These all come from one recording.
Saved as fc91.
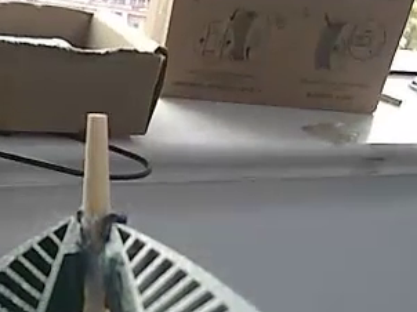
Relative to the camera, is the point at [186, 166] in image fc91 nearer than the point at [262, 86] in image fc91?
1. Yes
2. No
1
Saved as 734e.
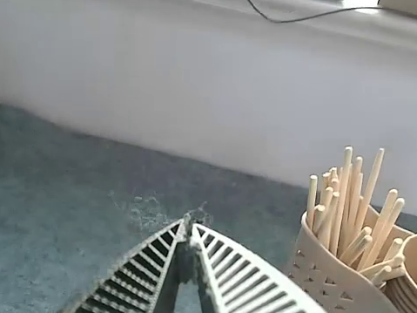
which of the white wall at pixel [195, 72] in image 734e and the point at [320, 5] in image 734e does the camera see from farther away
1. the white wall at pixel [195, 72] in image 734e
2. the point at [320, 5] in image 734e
1
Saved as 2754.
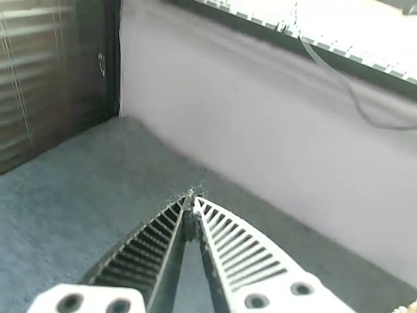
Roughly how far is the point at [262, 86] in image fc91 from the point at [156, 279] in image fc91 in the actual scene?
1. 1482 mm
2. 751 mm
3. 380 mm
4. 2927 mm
3
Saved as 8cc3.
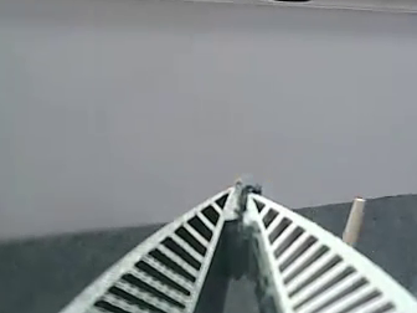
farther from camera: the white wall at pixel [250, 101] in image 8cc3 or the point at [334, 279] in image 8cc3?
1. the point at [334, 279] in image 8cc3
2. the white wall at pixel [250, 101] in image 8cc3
2
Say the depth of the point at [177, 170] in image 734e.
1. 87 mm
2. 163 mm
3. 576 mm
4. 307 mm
3
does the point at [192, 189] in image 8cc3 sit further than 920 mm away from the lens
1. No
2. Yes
1
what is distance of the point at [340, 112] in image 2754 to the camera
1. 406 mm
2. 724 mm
1
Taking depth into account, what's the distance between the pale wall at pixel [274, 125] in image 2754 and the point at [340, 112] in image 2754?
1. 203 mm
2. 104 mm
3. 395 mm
2
